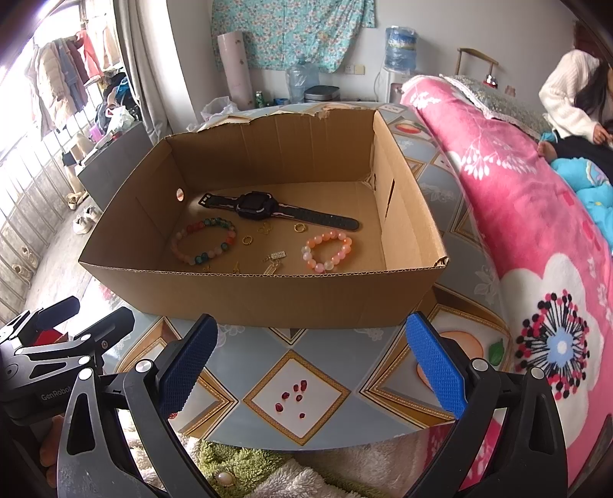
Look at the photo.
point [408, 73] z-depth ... 1.235 m
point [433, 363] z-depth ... 0.076 m
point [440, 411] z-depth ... 0.154 m
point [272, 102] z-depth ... 1.716 m
